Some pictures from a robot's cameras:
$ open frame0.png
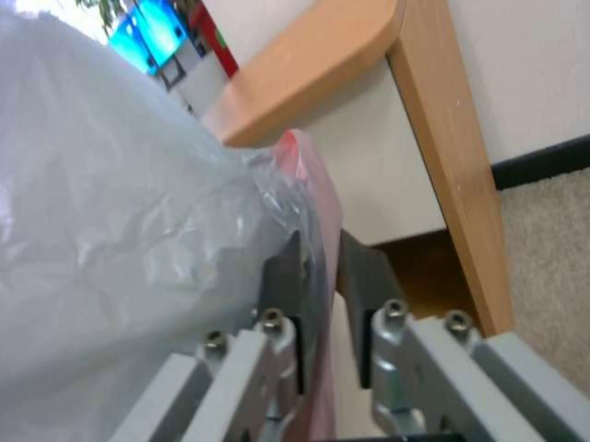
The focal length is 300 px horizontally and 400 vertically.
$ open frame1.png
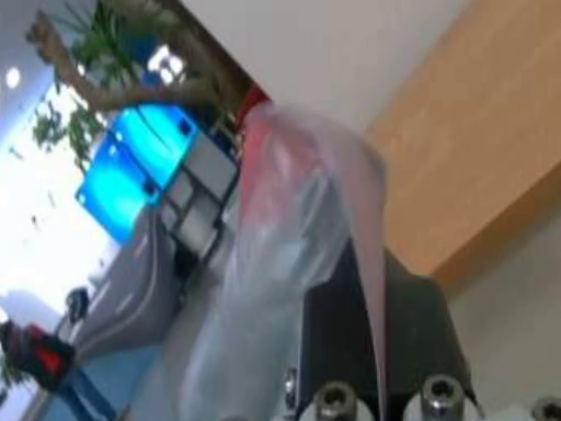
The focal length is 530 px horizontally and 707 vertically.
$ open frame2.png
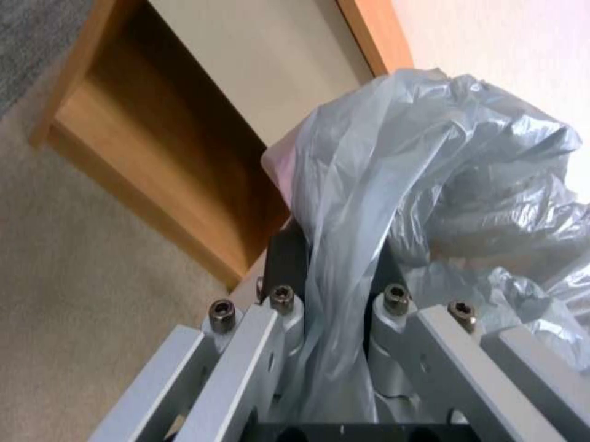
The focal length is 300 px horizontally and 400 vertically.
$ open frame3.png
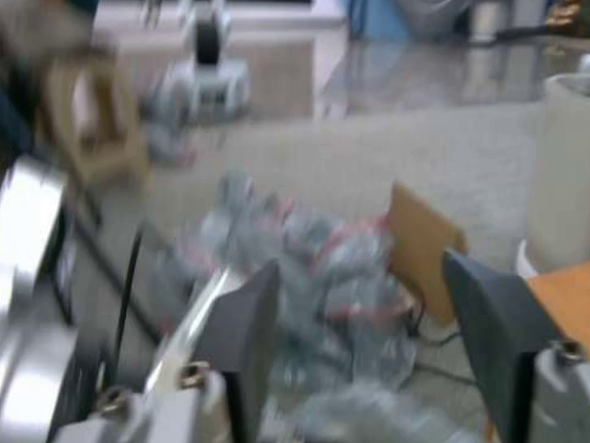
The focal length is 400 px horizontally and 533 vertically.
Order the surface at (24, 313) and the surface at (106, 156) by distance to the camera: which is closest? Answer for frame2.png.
surface at (24, 313)
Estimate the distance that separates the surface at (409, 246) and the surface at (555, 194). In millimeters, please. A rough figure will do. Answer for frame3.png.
399
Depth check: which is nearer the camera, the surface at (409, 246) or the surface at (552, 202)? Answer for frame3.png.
surface at (552, 202)
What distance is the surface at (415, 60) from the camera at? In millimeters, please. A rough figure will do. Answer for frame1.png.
664
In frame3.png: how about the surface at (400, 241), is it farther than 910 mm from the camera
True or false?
True.
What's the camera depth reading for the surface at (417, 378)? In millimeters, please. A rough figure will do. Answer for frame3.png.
908
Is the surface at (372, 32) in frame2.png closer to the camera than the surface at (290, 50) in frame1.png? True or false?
True.
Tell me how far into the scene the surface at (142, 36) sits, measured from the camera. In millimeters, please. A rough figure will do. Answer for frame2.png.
535
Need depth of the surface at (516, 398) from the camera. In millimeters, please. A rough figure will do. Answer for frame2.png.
61
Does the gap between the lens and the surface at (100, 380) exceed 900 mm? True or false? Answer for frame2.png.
False.
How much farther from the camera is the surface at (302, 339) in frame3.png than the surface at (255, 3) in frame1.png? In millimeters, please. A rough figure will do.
197
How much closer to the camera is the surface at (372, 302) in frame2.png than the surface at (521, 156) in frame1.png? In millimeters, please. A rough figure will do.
210
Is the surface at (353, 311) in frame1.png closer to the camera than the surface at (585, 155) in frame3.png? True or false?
True.
